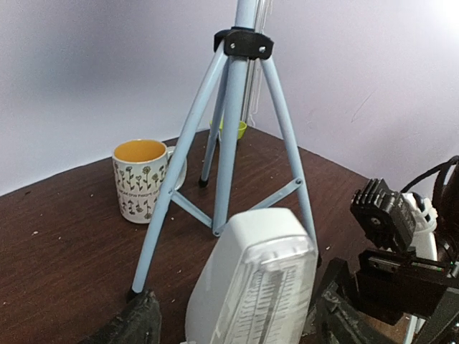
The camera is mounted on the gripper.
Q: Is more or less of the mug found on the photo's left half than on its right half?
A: more
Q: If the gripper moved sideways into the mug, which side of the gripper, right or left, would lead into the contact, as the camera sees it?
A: left
